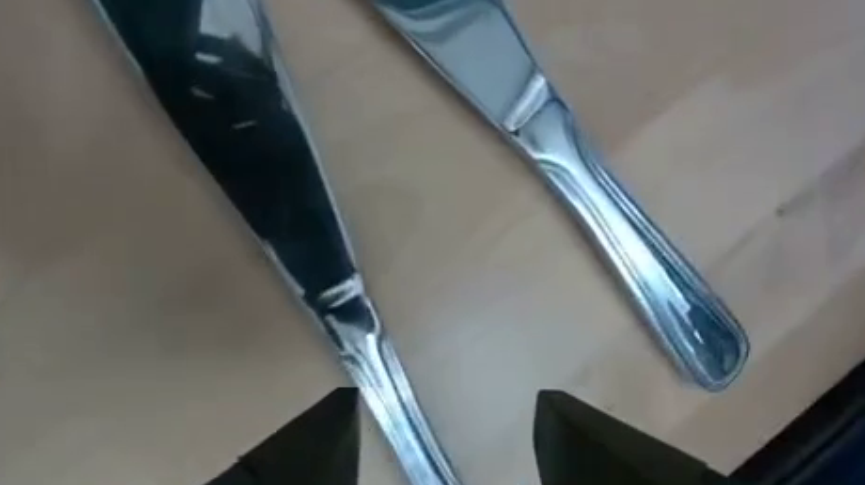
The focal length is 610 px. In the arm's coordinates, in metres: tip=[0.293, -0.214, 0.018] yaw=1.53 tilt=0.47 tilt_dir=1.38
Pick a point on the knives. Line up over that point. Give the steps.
Knives: pixel (273, 173)
Spot straight below the gripper: (369, 360)
Offset right in the image ≈ -0.019 m
Offset up in the image ≈ 0.041 m
Image right, in the arm's axes = (cos(yaw), sin(yaw)) = (cos(1.53), sin(1.53)) = (0.041, 0.999)
Image up, in the arm's axes = (-sin(yaw), cos(yaw)) = (-0.999, 0.041)
Move = offset right × image right + offset up × image up = -0.019 × (0.041, 0.999) + 0.041 × (-0.999, 0.041) = (-0.042, -0.017) m
Goal = tip + move = (0.293, -0.214) + (-0.042, -0.017) = (0.251, -0.231) m
Length of the move = √((-0.042)² + (-0.017)²) = 0.045 m
Lined up to begin with (within 0.02 m)? 0.045 ≥ 0.02, so no
